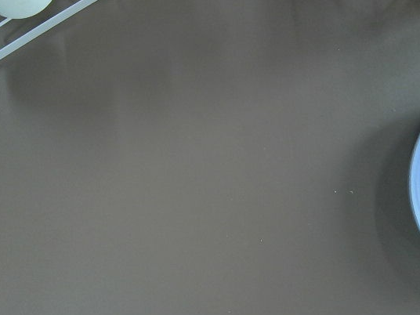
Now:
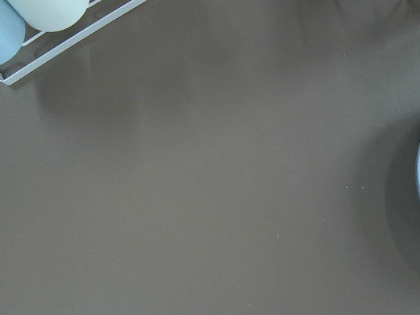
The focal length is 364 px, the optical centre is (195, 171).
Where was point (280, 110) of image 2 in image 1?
[268, 107]
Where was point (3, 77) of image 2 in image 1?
out of view
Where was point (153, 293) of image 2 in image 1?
[131, 297]
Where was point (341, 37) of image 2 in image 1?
[336, 28]
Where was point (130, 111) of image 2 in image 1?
[108, 105]
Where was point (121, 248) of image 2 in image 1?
[98, 250]
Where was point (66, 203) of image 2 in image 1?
[40, 201]
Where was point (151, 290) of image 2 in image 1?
[128, 293]
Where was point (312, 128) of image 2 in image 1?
[301, 127]
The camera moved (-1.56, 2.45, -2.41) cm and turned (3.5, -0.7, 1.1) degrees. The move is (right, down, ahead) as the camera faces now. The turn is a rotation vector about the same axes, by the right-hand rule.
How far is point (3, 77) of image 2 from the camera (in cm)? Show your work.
Match in image 1: out of view, so can't triangulate
Depth by eye ≈ 43.9 cm
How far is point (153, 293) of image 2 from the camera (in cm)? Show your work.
Match in image 1: (131, 297)
Lens distortion: small
Without the rotation = (131, 297) rotated by (-3.5, 0.7, -1.1) degrees = (137, 323)
Shift in y = 323 − 293 = 30 px
Pixels from centre = 323 − 171 = 152 px
Depth = (focal length × move down − pixels from centre × move ahead) ÷ shift = (364 × 2.45 − 152 × (-2.41)) ÷ 30 = (891.8 − (-366.32)) ÷ 30 = 1258.12 ÷ 30 = 41.9 cm
